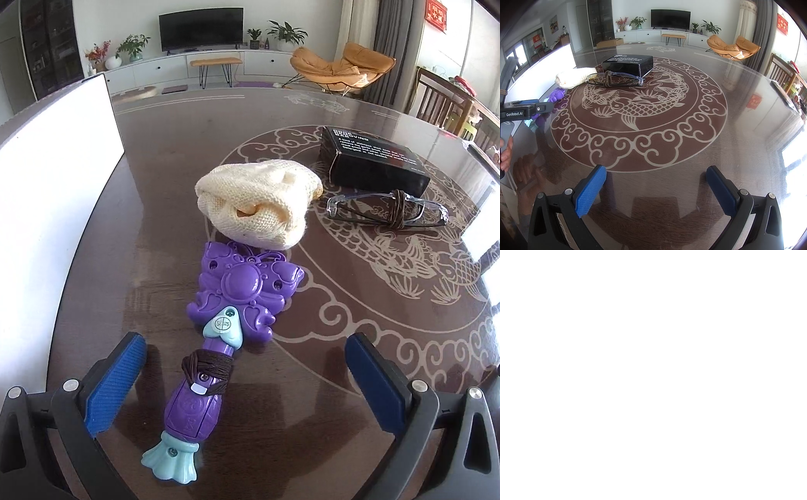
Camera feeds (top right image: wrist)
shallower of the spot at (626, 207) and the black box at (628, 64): spot at (626, 207)
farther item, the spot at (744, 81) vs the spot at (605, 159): spot at (744, 81)
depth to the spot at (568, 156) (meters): 0.121
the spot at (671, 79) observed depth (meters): 0.220
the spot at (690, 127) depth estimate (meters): 0.148
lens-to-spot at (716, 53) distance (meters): 1.363
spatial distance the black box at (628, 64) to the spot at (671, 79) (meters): 0.090
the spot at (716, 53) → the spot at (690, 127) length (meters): 1.944
